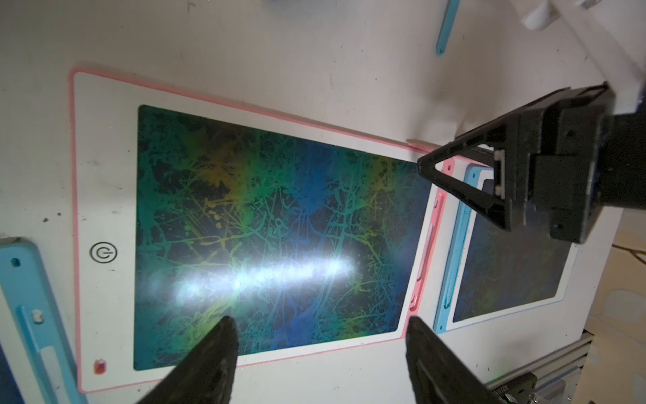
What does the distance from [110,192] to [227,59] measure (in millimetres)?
103

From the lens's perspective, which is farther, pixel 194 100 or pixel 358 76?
pixel 358 76

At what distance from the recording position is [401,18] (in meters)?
0.178

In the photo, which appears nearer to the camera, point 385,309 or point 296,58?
point 296,58

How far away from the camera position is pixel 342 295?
0.210 meters

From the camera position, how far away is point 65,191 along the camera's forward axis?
0.411 ft

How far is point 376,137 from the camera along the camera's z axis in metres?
0.191

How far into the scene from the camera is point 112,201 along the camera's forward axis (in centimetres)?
13.4

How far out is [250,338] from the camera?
18.5 centimetres

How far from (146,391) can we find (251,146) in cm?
18.5

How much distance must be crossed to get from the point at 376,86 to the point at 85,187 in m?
0.202

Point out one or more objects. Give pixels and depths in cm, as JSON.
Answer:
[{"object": "pink tablet", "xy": [279, 227], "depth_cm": 17.5}]

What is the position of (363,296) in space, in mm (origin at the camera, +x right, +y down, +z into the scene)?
(41, 87, 220)

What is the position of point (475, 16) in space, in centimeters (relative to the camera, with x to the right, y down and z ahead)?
(13.9, -15.6, 20.4)

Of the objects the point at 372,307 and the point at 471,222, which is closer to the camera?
the point at 372,307

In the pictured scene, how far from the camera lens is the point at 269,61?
0.493 ft

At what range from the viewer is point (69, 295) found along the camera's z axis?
13.5cm

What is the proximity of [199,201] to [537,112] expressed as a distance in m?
0.209
